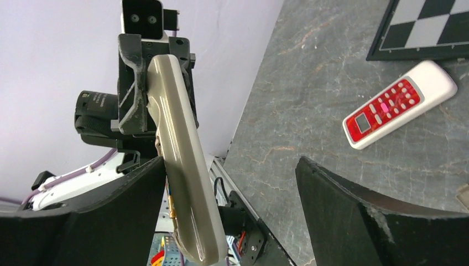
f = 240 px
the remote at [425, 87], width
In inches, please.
Approx. 2.1 inches
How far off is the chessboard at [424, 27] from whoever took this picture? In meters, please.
Approx. 0.287 meters
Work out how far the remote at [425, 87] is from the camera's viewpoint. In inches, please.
Approx. 10.7 inches
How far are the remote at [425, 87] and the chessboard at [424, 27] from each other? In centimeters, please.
Approx. 7.8 centimeters
